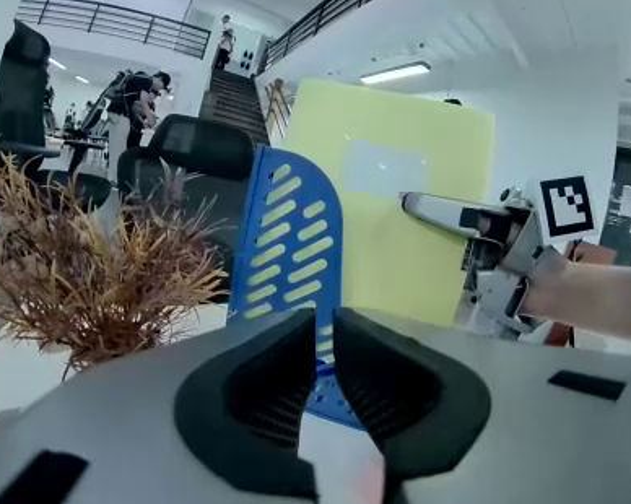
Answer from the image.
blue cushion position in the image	not in this picture
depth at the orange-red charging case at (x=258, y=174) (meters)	orange-red charging case not visible
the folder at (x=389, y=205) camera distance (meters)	0.26
